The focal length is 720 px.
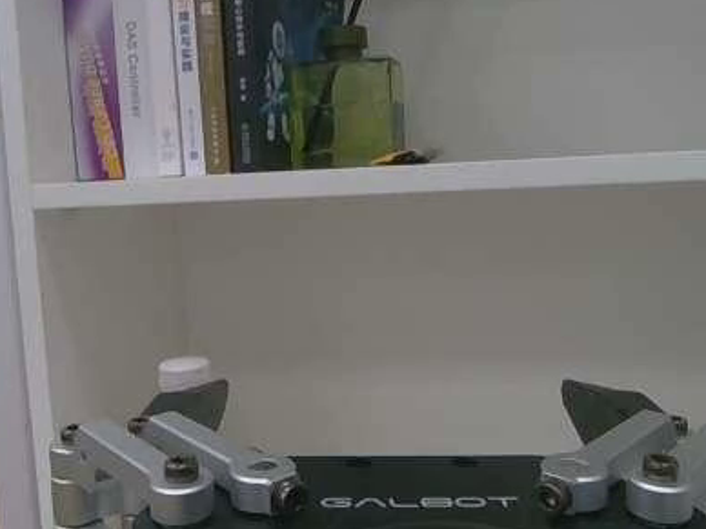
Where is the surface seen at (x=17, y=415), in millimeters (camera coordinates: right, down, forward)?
(-385, 172, 830)

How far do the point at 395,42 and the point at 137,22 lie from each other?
25.4cm

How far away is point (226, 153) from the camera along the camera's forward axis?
0.545 meters

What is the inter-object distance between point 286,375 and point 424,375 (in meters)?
0.145

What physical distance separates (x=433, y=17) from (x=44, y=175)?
0.381 metres

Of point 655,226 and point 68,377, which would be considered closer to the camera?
point 68,377

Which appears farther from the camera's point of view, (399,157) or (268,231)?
(268,231)

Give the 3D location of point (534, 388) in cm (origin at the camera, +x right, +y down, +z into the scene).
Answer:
(17.8, 12.1, 71.2)

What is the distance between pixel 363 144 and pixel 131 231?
0.781ft

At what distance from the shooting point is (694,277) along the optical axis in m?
0.669

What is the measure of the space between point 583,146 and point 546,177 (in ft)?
0.803

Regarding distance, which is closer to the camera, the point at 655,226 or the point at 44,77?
the point at 44,77

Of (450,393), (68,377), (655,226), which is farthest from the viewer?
(450,393)

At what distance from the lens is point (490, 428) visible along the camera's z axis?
0.727 m

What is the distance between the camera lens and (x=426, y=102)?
0.693 metres

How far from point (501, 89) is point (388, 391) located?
322 millimetres

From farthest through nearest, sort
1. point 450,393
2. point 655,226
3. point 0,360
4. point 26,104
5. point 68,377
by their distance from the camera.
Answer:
point 0,360 → point 450,393 → point 655,226 → point 68,377 → point 26,104

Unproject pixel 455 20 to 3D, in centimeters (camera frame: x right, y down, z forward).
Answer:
(9.8, -23.4, 67.7)

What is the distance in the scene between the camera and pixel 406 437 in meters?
0.745

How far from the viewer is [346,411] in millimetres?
753

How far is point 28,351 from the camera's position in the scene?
542 mm

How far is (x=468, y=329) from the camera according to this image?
28.20 inches

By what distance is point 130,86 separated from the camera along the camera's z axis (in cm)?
56.0
